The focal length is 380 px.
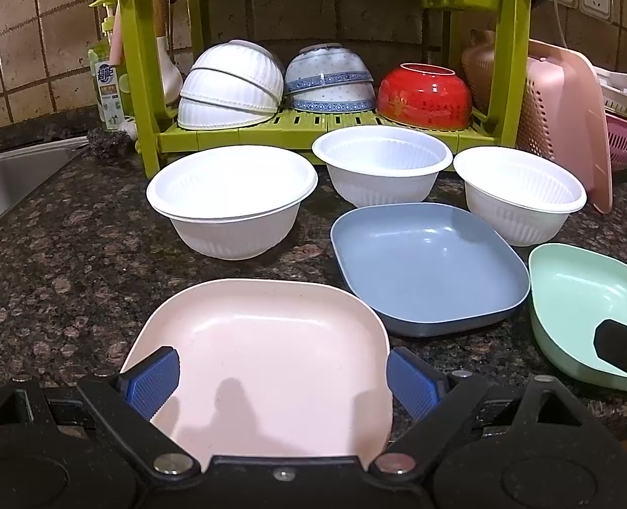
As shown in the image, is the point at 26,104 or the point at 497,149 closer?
the point at 497,149

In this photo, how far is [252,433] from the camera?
0.560ft

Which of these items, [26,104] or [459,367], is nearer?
[459,367]

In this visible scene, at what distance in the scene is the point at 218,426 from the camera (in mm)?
173

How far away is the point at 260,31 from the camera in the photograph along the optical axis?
1.871ft

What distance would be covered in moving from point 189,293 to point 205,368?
4.7cm

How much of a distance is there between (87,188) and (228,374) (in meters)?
0.362

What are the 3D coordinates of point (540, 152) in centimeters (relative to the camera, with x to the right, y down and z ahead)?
(27.6, -12.4, 38.6)

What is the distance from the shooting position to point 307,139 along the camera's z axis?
396 mm

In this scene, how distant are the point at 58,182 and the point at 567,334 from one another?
2.012ft

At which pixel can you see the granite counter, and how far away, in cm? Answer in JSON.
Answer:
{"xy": [45, 289], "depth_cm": 25.9}

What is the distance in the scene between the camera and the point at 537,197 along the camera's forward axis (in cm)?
32.6

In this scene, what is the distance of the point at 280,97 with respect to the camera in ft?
1.414

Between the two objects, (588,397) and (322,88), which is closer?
(588,397)

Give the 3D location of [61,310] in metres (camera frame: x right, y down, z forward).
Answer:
(-0.191, 0.042, 0.240)

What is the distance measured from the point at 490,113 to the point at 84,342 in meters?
0.467

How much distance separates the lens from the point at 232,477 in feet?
0.182

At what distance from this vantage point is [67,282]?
267mm
